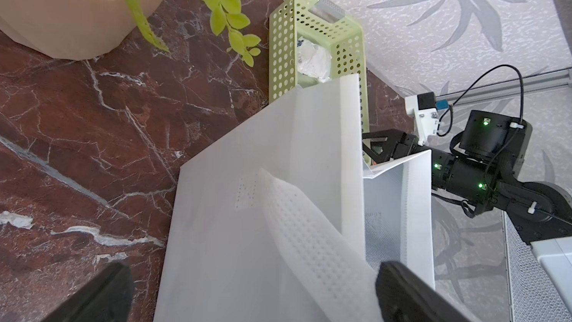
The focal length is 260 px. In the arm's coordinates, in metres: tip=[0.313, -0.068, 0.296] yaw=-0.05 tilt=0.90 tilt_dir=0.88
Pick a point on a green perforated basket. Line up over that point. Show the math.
Green perforated basket: pixel (294, 20)
Going straight down, the gripper lands at: (115, 213)
Offset right in the picture ≈ 0.242 m
Offset up in the picture ≈ 0.298 m
Picture right, in the arm's axes = (cos(yaw), sin(yaw)) = (cos(-0.05), sin(-0.05)) = (0.999, -0.050)
Picture up, in the arm's axes = (-sin(yaw), cos(yaw)) = (0.050, 0.999)
Move = offset right × picture right + offset up × picture up = 0.242 × (0.999, -0.050) + 0.298 × (0.050, 0.999) = (0.257, 0.286) m
Goal = tip + move = (0.313, -0.068) + (0.257, 0.286) = (0.570, 0.218) m
Distance to move = √(0.257² + 0.286²) = 0.385 m
Already lined up (within 0.02 m)? 0.385 ≥ 0.02, so no
